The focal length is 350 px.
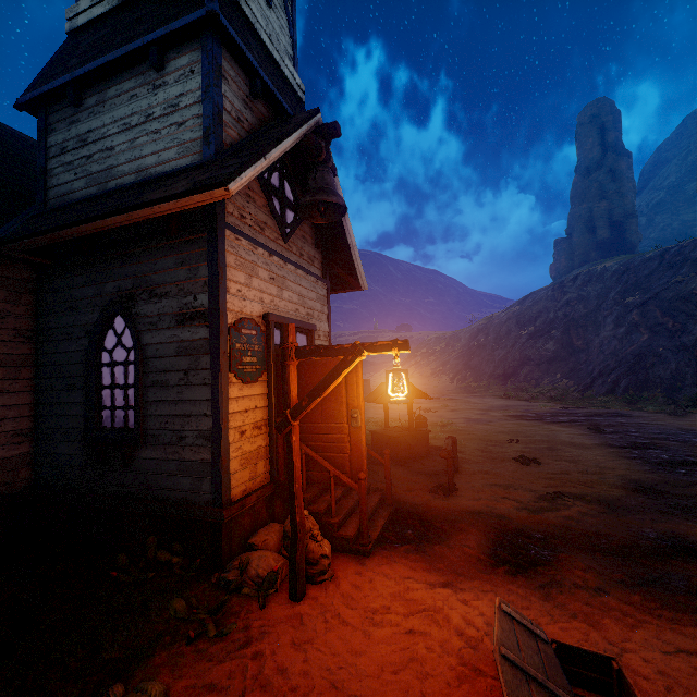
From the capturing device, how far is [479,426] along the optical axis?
15688 millimetres

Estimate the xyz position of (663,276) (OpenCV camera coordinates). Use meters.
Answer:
(27.97, -6.43, 30.92)

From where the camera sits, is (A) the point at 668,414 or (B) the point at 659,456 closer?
(B) the point at 659,456

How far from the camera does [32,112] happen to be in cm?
660

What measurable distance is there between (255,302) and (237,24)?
470cm

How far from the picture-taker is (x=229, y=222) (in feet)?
17.5

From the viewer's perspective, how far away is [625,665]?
3.12 metres

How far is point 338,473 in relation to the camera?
213 inches

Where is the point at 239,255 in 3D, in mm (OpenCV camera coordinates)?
(-1693, -1440, 5391)

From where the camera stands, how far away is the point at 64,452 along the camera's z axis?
580cm

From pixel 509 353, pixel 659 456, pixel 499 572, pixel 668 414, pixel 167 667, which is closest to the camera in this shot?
pixel 167 667

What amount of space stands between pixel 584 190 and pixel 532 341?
32707 mm

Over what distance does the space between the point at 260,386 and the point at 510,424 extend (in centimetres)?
1384

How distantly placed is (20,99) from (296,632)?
967 cm

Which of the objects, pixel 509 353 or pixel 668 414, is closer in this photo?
pixel 668 414

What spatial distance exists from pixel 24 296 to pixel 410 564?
25.4 ft

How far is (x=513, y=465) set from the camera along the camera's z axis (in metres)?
9.48

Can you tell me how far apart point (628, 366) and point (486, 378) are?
15037 mm

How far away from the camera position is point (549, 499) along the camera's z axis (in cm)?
704

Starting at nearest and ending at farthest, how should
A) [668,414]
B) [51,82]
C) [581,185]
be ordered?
[51,82] → [668,414] → [581,185]

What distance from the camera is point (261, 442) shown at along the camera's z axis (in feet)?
18.5

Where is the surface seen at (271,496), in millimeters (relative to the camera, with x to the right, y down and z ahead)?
(-1324, 2544, 6008)

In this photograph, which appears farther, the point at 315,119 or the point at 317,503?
the point at 315,119
